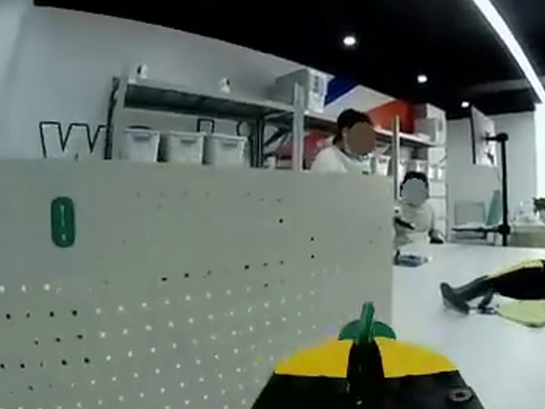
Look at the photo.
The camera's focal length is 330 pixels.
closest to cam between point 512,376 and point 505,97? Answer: point 512,376
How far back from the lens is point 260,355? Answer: 39.7 centimeters
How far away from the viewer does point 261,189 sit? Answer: 39.7 centimeters
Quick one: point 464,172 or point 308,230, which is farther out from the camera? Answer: point 464,172
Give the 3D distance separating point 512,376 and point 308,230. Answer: 46.0 centimeters
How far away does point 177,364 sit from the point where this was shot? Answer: 33.3 centimeters
